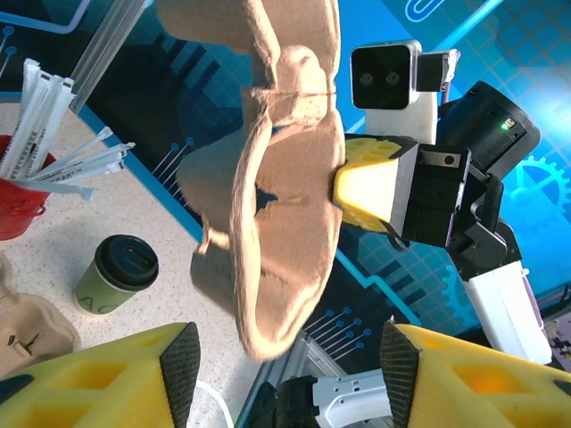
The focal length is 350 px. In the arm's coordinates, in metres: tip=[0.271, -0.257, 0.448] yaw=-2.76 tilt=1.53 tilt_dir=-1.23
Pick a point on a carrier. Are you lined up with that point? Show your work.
Carrier: pixel (285, 178)
Spot straight below the gripper: below the picture
Error right in the picture ≈ -0.002 m
Error up in the picture ≈ 0.105 m
Picture right, in the arm's axes = (cos(yaw), sin(yaw)) = (cos(-2.76), sin(-2.76)) = (-0.928, -0.372)
Picture up, in the arm's axes = (-sin(yaw), cos(yaw)) = (0.372, -0.928)
Move = error right * picture right + error up * picture up = -0.002 * (-0.928, -0.372) + 0.105 * (0.372, -0.928) = (0.041, -0.097) m
Target = tip + move = (0.271, -0.257) + (0.041, -0.097) = (0.312, -0.354) m
Distance to move = sqrt(0.041^2 + (-0.097)^2) = 0.105 m
Lined up (within 0.02 m)? 0.105 >= 0.02, so no
